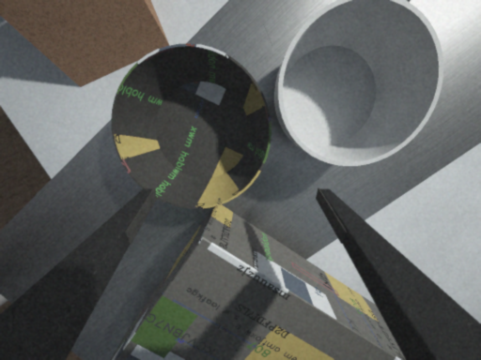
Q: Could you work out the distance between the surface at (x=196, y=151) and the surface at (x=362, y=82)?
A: 15.9 centimeters
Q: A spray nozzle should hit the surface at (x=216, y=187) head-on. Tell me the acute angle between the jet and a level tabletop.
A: 20 deg
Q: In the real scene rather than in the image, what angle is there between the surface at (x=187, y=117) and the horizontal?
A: 0 deg
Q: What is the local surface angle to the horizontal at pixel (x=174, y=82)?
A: 68 deg
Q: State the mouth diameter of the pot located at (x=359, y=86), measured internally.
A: 9.7 centimeters
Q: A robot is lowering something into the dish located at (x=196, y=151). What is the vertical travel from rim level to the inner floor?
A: 4.2 centimeters
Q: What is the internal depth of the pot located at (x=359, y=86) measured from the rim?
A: 5.5 centimeters
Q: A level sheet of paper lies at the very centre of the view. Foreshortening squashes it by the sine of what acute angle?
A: 76 deg
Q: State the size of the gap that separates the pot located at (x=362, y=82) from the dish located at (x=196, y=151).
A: 0.6 centimeters
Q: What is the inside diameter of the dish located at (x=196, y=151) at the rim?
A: 11.6 centimeters
